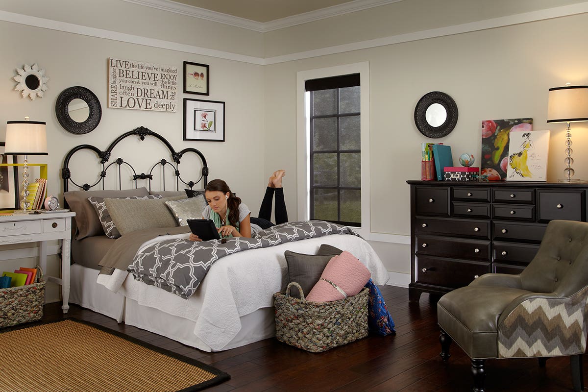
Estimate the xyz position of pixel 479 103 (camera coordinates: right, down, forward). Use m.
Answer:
(1.62, -0.80, 4.68)

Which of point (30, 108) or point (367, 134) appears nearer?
point (30, 108)

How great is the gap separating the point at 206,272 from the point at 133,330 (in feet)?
2.95

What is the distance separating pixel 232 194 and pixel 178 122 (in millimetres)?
1773

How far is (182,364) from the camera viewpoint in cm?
307

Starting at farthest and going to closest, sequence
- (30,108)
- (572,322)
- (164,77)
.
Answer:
(164,77)
(30,108)
(572,322)

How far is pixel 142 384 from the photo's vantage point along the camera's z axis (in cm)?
280

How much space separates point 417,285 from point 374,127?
5.58 ft

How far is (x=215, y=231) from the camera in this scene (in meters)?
3.62

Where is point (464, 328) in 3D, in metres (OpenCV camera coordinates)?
(0.87, 0.67, 2.74)

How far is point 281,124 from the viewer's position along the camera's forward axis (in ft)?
20.4

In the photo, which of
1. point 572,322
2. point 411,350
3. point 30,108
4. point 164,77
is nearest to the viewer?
point 572,322

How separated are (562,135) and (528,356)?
2.18 meters

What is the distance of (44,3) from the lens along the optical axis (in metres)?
4.52

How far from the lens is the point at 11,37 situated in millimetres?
4348

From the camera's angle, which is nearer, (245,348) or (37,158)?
(245,348)

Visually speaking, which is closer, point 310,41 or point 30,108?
point 30,108

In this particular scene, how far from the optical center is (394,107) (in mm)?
5238

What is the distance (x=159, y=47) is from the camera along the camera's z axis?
210 inches

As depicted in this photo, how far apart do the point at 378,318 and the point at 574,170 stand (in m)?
1.98

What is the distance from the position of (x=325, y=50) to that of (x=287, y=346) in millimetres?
3462

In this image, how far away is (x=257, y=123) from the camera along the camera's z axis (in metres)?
6.32

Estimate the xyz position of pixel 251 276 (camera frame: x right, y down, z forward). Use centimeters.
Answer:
(-27, 51, 341)
